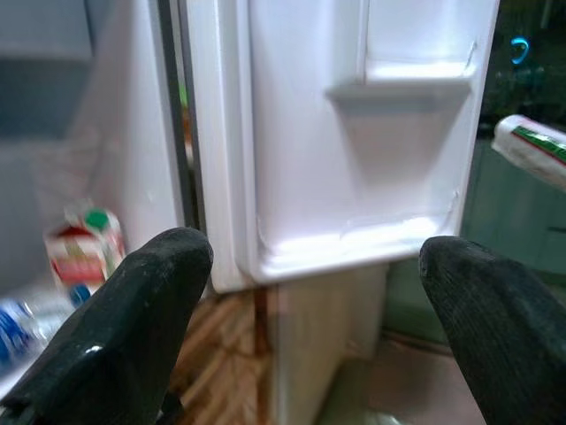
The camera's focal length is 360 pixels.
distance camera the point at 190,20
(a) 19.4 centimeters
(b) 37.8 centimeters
(b) 37.8 centimeters

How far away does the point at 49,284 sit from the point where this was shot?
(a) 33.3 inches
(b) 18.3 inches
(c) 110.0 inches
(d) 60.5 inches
(b) 18.3 inches

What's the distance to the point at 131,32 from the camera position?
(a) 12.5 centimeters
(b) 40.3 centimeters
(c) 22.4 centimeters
(b) 40.3 centimeters

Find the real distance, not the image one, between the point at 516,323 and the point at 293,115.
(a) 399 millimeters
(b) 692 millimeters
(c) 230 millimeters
(a) 399 millimeters

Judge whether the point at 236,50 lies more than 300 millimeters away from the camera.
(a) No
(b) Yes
(b) Yes

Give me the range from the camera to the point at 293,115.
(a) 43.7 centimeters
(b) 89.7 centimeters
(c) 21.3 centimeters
(a) 43.7 centimeters

